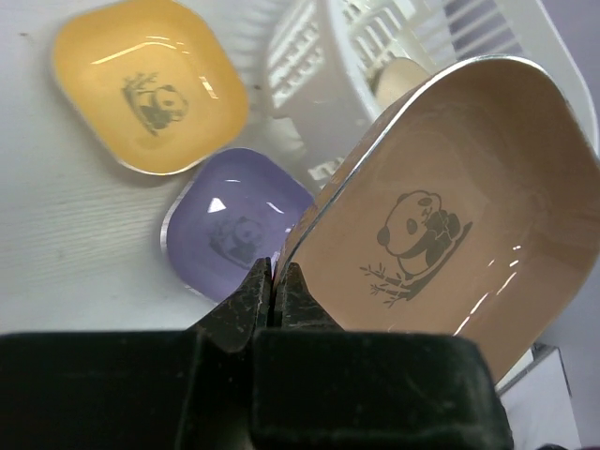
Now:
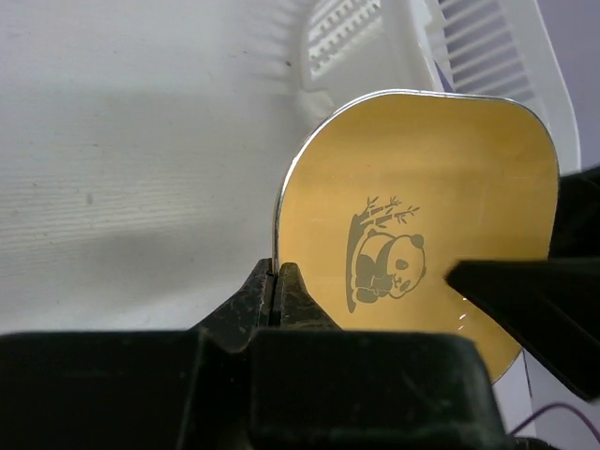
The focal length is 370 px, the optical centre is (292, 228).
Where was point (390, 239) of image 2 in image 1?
hidden
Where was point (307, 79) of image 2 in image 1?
[271, 105]
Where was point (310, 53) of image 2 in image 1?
[271, 80]
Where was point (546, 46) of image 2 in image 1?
[544, 23]
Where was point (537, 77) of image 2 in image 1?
[540, 56]
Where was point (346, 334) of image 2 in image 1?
on the gripper
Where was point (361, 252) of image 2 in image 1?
hidden
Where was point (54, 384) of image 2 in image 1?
on the gripper
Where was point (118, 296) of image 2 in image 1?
hidden
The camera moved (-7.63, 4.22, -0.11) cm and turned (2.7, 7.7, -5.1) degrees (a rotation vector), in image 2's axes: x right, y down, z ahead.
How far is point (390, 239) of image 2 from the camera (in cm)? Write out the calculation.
Same point in image 1: hidden, so can't triangulate
Estimated depth: about 18.1 cm
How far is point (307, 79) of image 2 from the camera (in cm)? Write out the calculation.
Same point in image 1: (271, 105)
Lens distortion: small
Corrected for the turn = (271, 105) rotated by (-2.7, -7.7, 5.1) degrees = (232, 119)
Disparity in x = 232 - 307 = -75 px
Pixels from centre = 232 - 292 = -60 px
Depth = (focal length * move right - pixels from centre * move ahead) / disparity = (370 * (-7.63) - (-60) * (-0.11)) / (-75) = (-2823.1 - 6.6) / (-75) = -2829.7 / (-75) = 37.7 cm
